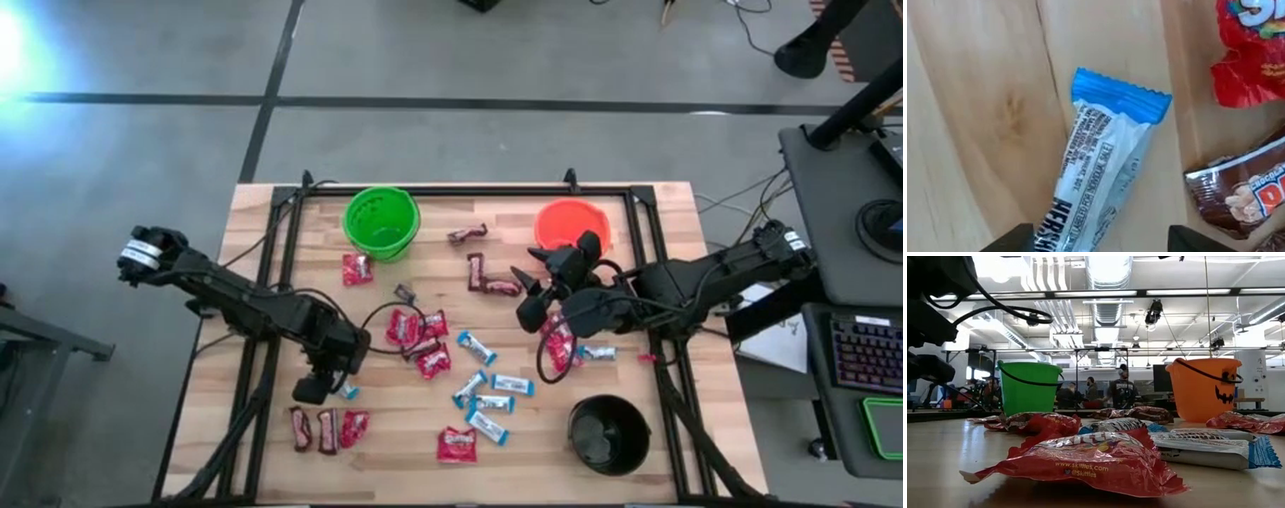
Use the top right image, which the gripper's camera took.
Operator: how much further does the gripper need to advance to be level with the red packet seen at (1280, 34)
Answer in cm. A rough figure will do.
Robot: about 3 centimeters
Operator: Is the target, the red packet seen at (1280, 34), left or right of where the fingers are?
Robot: right
